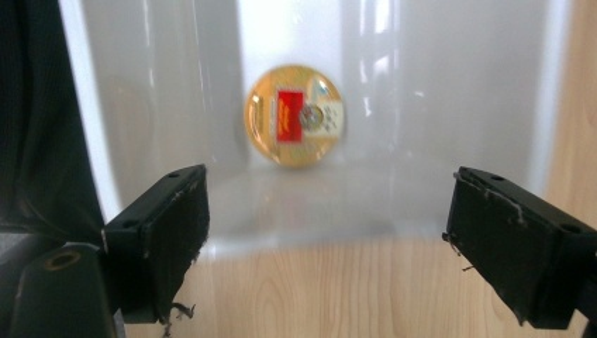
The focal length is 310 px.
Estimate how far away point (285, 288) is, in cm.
26.8
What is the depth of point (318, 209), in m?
0.254
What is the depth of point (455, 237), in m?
0.097
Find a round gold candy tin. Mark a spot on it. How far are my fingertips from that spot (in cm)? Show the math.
Where the fingertips would meet: at (321, 192), depth ≈ 11.2 cm
Round gold candy tin: at (293, 106), depth ≈ 22.2 cm
Forward = object depth - fingertip depth = 22.2 - 11.2 = 11.0 cm
Right of the fingertips ≈ -1.2 cm
Down from the fingertips ≈ -5.4 cm
Straight-line distance = √(forward² + right² + down²) = √(11.0² + (-1.2)² + (-5.4)²) = 12.3 cm
